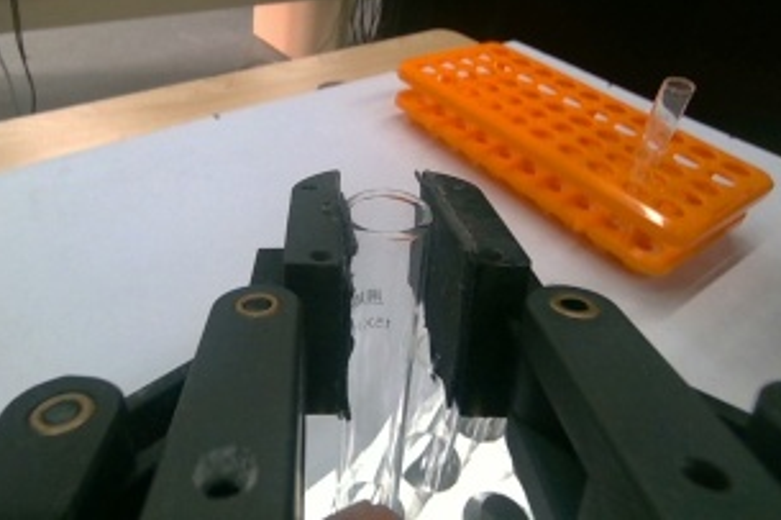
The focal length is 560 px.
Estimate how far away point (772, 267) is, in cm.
35.9
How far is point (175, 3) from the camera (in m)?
1.604
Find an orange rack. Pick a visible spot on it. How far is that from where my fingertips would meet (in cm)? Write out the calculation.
Where the fingertips would meet: pixel (374, 222), depth ≈ 11.2 cm
Orange rack: pixel (549, 134), depth ≈ 37.3 cm
Ahead = object depth - fingertip depth = 37.3 - 11.2 = 26.1 cm
Right of the fingertips ≈ 14.1 cm
Down from the fingertips ≈ -5.5 cm
Total distance = sqrt(ahead^2 + right^2 + down^2) = sqrt(26.1^2 + 14.1^2 + (-5.5)^2) = 30.2 cm
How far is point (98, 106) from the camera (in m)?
0.473
